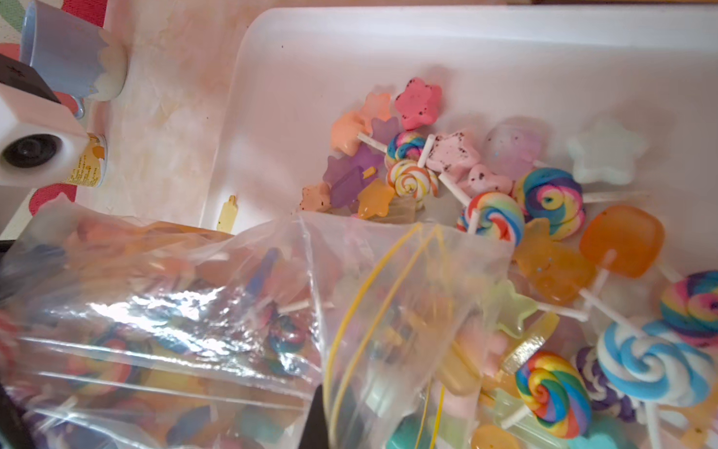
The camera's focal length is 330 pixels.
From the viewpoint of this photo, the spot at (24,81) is 0.10 m away.
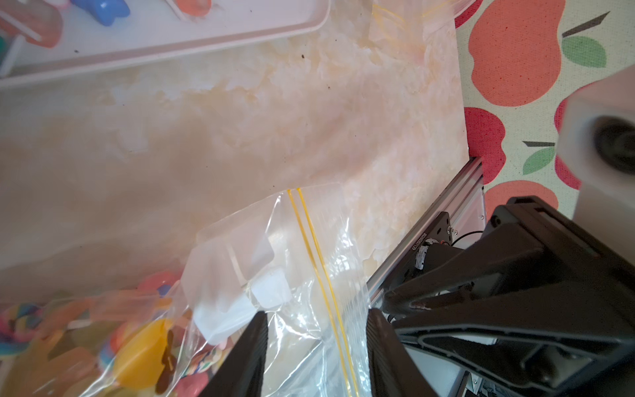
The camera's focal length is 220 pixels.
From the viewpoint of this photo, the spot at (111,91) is 0.13 m away.
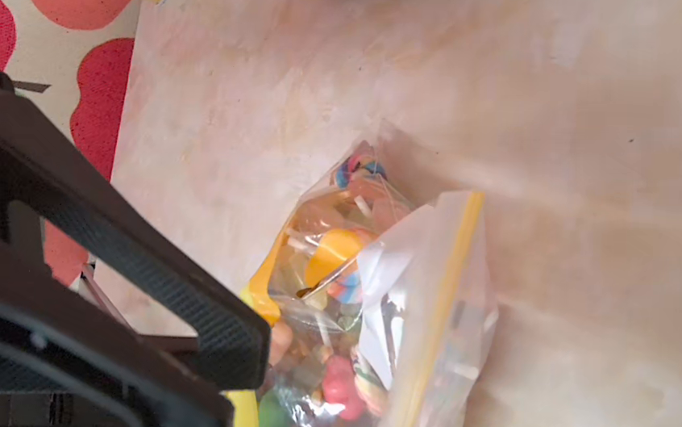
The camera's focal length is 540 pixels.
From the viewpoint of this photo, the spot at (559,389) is 0.18 m away.
